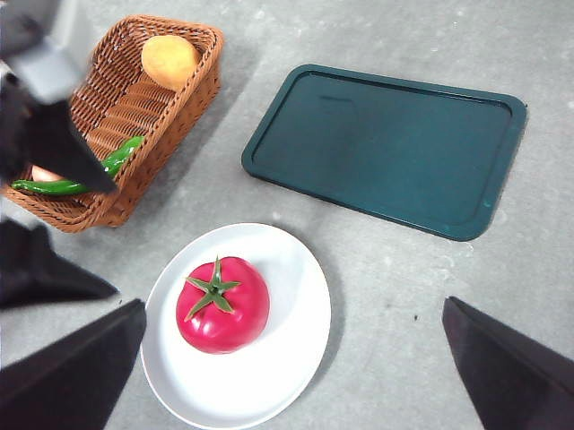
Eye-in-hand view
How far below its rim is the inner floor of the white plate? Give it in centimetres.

1.4 cm.

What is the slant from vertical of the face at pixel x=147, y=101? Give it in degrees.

89°.

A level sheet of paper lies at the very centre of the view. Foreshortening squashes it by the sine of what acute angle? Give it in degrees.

59°.

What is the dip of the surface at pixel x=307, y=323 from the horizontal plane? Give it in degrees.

10°.

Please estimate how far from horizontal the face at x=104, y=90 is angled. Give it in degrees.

74°.

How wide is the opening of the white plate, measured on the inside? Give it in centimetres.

17.2 cm.

